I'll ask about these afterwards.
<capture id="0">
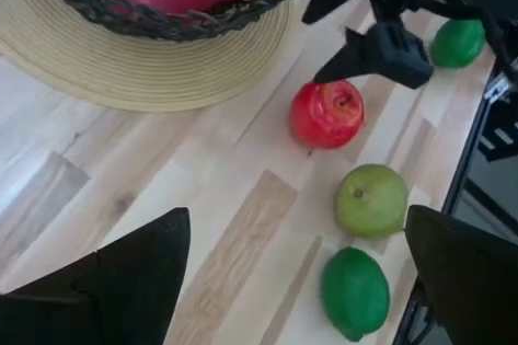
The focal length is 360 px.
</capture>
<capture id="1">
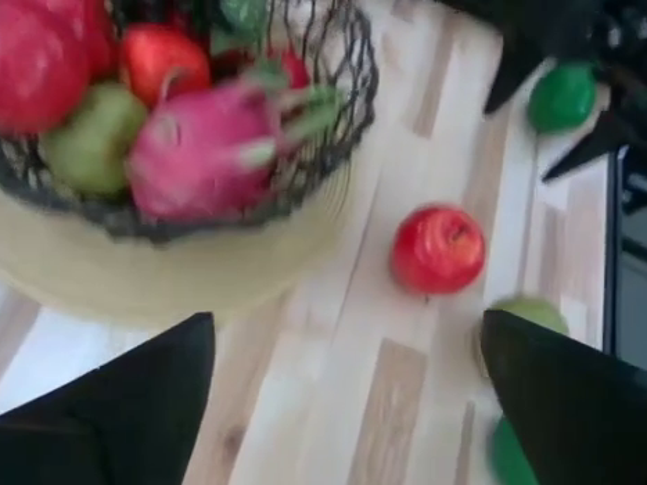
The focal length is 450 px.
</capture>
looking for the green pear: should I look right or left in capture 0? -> Right
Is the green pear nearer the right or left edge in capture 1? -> Left
